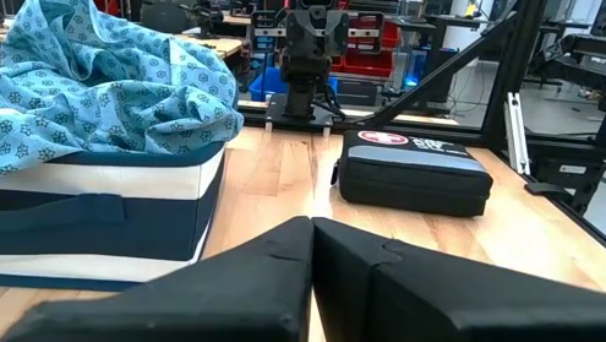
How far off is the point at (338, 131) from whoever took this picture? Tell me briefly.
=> Approximately 75.7 cm.
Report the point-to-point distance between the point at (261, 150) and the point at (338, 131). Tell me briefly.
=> They're about 17.8 cm apart.
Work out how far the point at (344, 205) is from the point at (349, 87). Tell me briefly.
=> roughly 340.4 cm
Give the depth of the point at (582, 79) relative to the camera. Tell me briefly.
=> I'd say 81.4 cm.
